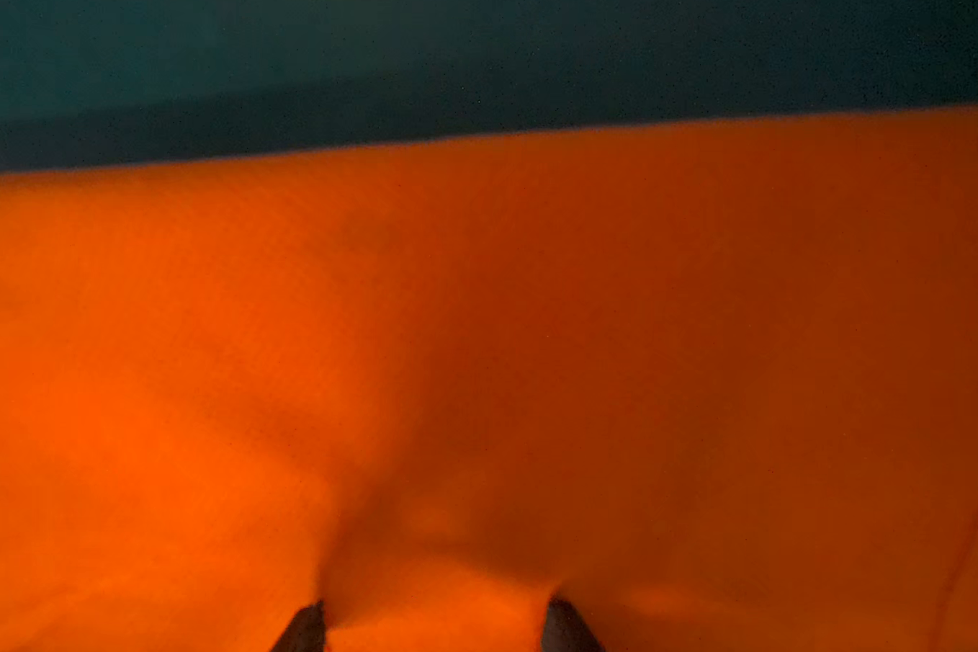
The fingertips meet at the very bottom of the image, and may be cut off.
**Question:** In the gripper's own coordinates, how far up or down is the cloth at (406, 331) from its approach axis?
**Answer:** Up: 5.6 centimetres

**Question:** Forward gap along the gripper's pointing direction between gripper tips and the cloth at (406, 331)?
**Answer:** 1.2 centimetres

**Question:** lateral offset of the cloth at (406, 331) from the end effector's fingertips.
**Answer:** Left: 0.2 centimetres

